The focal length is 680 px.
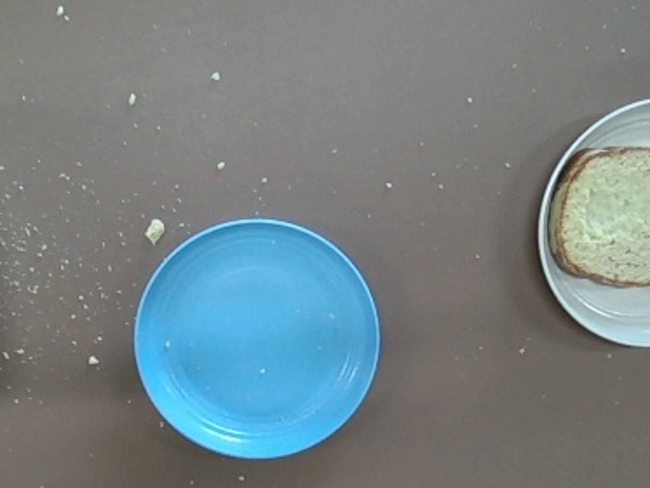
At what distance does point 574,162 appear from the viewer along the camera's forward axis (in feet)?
1.876

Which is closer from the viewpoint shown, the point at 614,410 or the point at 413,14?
the point at 413,14

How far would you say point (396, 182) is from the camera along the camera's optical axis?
568 mm

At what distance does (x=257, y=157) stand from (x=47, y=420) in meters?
0.286

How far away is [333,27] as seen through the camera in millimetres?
553

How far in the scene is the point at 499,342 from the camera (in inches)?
23.14

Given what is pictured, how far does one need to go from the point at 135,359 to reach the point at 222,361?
0.074 m

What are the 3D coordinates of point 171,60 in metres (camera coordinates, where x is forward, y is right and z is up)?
(0.540, -0.122, 0.145)

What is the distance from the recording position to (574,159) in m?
0.574

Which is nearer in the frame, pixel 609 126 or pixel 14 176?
pixel 14 176

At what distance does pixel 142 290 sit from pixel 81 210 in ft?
0.269

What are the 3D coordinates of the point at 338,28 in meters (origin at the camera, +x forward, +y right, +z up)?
(0.554, 0.009, 0.168)

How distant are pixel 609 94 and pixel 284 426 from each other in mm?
377

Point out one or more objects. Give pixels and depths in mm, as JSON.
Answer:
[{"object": "blue plate", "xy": [258, 338], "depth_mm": 557}]

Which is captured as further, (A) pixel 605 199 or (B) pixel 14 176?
(A) pixel 605 199

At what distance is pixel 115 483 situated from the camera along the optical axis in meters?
0.558

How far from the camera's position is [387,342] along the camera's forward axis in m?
0.577

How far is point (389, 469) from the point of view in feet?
1.919
